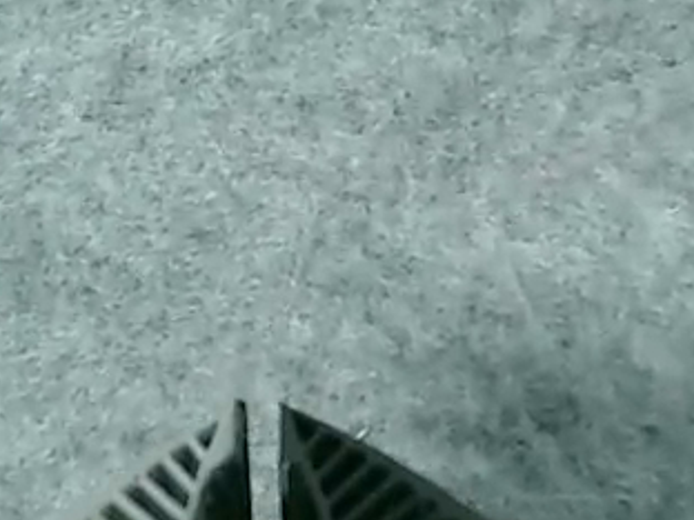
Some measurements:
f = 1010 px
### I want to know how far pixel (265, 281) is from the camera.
Roughly 6.5 in.

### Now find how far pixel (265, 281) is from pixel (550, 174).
Roughly 1.9 in.

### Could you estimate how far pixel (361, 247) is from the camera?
Roughly 6.4 in.

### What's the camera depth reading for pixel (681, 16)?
Roughly 6.5 in.

